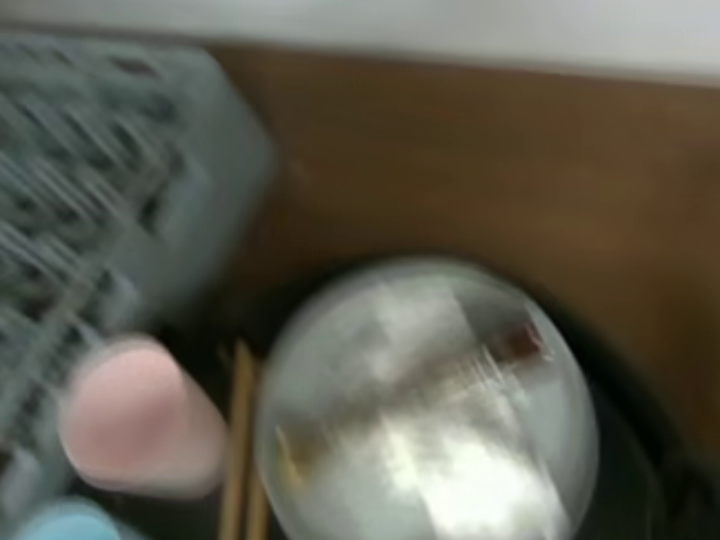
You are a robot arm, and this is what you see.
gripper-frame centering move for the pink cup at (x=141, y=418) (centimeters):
left: 9.3, down: 19.8
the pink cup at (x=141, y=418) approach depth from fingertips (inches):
9.7
